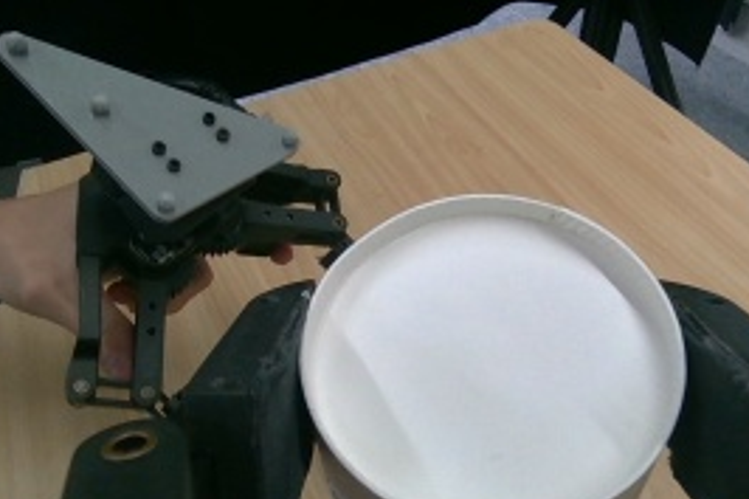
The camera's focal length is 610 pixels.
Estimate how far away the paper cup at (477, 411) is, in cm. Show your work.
Actual span ≈ 4.4 cm
Edge pixels: (311, 411), (677, 411)
Span in pixels = 677 - 311 = 366 px
Depth = focal length × actual span / span in pixels = 610 × 4.4 / 366 = 7.3 cm
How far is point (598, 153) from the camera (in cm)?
52.6
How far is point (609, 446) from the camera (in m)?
0.073
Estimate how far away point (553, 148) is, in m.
0.533
